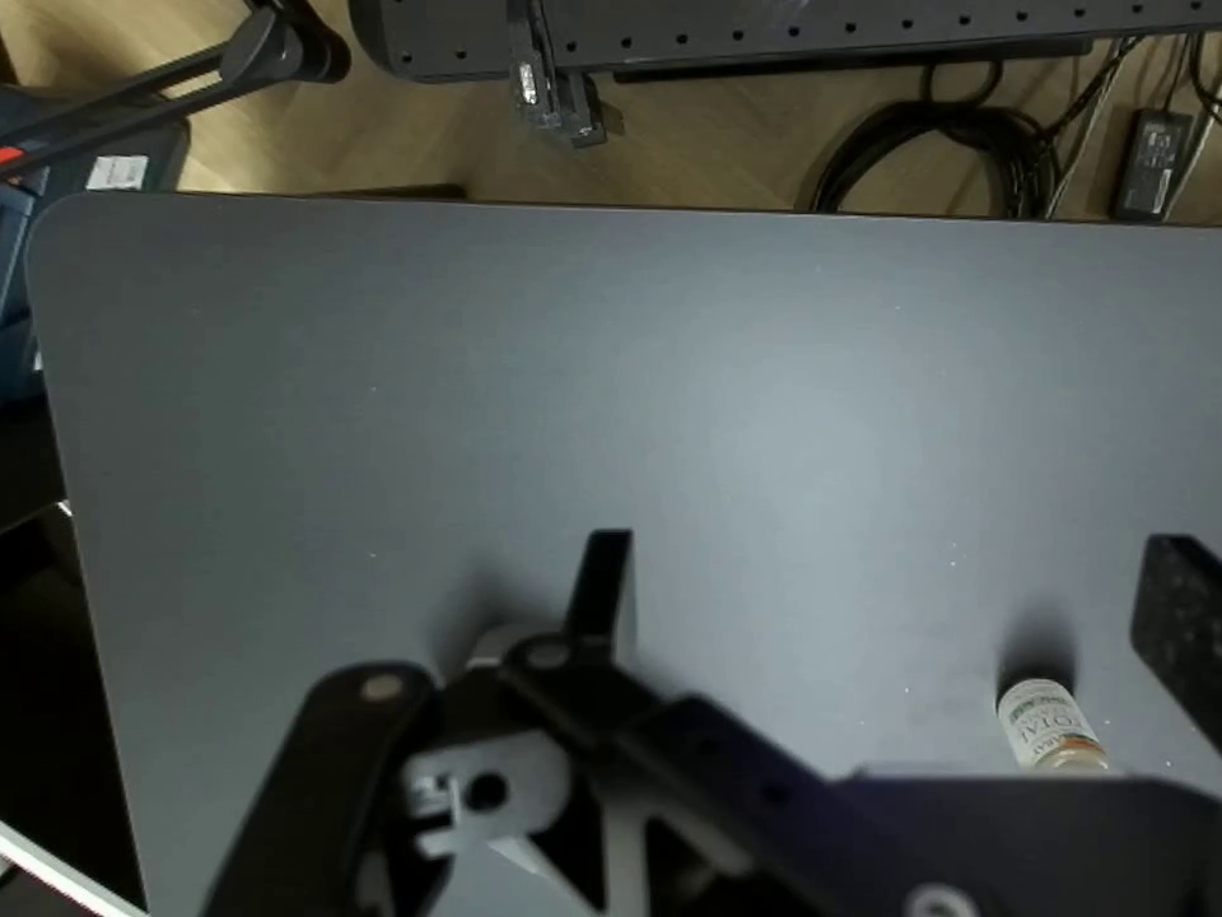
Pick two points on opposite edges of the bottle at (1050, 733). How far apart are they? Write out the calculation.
Physical size ≈ 4.9 cm
Edge pixels: (1014, 752), (1084, 717)
Size in the image = √((1084 - 1014)² + (752 - 717)²) = 78 px
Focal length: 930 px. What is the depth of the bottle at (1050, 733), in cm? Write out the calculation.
Depth = focal length · physical size / size in the image = 930 · 4.9 / 78 = 58.4 cm
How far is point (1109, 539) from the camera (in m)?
0.592
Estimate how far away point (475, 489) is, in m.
0.596
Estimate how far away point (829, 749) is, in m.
0.647
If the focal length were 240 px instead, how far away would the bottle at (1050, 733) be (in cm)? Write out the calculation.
Depth = focal length · physical size / size in the image = 240 · 4.9 / 78 = 15.1 cm
